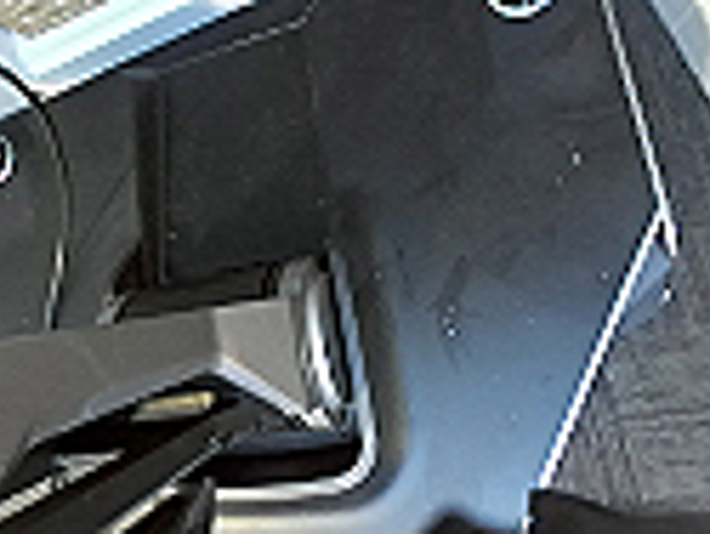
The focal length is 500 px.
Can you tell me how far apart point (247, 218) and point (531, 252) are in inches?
9.41

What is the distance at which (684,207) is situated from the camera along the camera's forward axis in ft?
1.952

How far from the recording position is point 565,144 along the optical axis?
0.378 meters

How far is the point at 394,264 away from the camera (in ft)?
1.291

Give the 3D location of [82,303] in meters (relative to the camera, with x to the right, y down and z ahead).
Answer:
(-0.265, 0.036, 0.454)

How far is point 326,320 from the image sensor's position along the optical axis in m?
0.347

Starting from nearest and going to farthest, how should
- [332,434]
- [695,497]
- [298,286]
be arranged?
[298,286] → [332,434] → [695,497]

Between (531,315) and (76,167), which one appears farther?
(76,167)

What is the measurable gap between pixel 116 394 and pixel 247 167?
324mm

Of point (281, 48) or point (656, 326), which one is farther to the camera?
point (656, 326)

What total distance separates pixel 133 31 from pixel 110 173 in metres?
0.328

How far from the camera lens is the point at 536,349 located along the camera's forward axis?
0.365 meters

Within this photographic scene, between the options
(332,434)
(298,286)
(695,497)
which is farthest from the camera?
(695,497)

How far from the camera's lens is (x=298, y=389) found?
301mm

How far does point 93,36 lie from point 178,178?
36.7cm

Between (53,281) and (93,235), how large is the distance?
0.063 metres

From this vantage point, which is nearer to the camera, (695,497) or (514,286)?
(514,286)

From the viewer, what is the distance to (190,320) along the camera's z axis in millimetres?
223

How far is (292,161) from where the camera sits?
17.65 inches

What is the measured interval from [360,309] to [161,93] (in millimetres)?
320

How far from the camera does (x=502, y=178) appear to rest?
385 mm

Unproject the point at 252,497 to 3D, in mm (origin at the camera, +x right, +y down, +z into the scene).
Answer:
(-80, 179, 377)

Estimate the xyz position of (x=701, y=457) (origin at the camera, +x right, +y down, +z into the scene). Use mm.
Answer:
(378, 210, 592)
